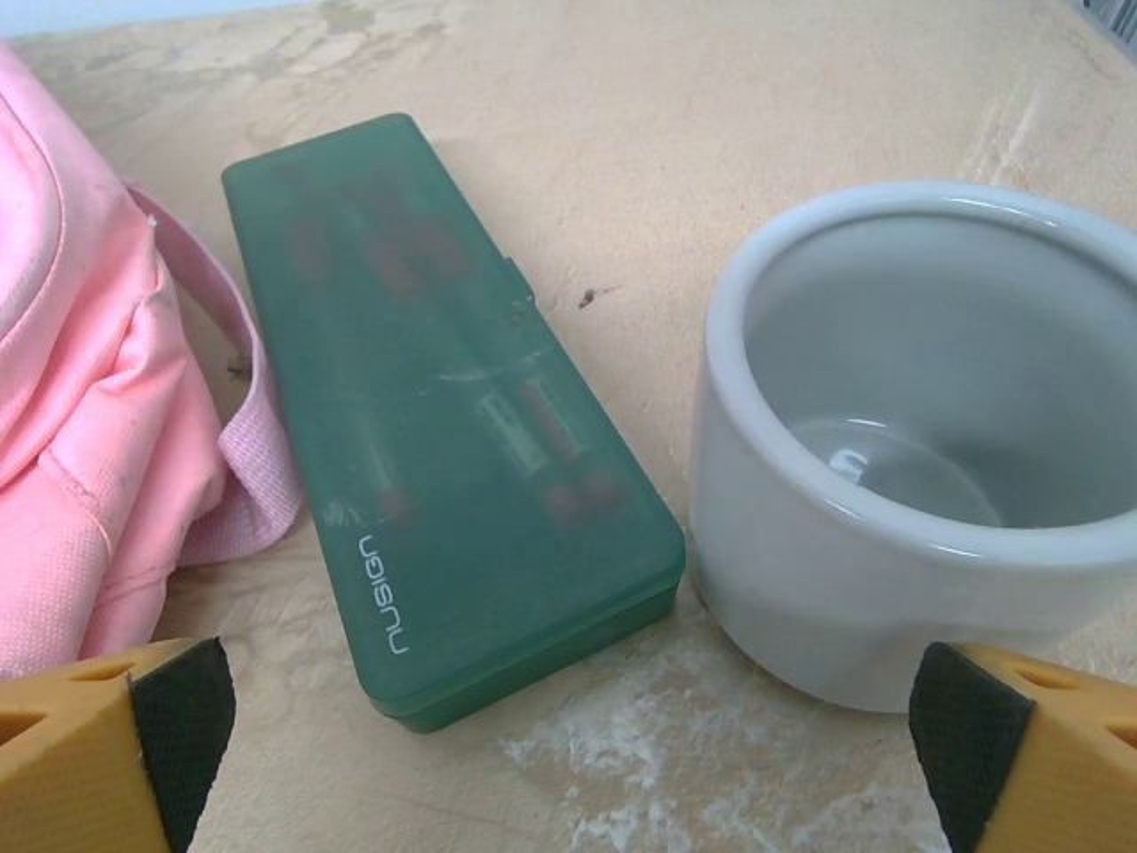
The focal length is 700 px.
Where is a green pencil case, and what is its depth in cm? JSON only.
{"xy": [453, 409], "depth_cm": 15.2}
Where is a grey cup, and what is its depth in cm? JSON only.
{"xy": [926, 445], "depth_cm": 16.6}
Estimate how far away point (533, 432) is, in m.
0.148
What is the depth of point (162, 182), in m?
0.278
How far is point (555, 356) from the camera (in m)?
0.160
